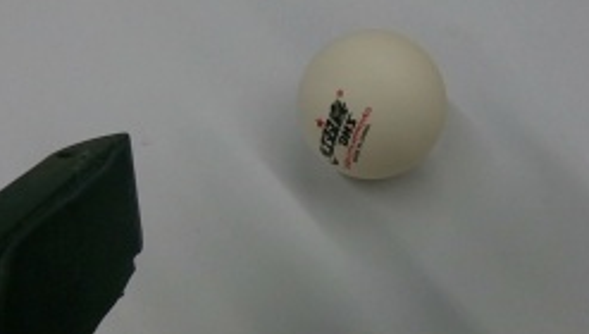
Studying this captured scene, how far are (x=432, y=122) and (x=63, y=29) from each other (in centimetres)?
12.1

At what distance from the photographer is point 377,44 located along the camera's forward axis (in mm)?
124

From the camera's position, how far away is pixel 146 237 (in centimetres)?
14.4

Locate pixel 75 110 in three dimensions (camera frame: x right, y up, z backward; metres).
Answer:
(-0.064, 0.017, -0.159)

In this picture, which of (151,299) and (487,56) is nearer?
(151,299)

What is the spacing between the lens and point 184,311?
137mm

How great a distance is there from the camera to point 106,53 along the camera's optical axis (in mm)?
166

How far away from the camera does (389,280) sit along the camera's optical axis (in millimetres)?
140

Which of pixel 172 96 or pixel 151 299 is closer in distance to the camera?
pixel 151 299

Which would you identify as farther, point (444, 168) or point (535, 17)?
point (535, 17)

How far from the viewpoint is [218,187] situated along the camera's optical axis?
5.88 inches

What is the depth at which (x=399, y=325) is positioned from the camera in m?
0.135

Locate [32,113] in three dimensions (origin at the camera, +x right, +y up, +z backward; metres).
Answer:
(-0.076, 0.016, -0.158)

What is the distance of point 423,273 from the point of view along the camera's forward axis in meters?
0.140

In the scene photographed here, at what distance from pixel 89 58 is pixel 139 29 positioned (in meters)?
0.018

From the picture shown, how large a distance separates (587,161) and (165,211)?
126mm

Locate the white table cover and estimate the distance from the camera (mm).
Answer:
(77,3), 174 mm

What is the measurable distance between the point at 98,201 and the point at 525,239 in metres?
0.115
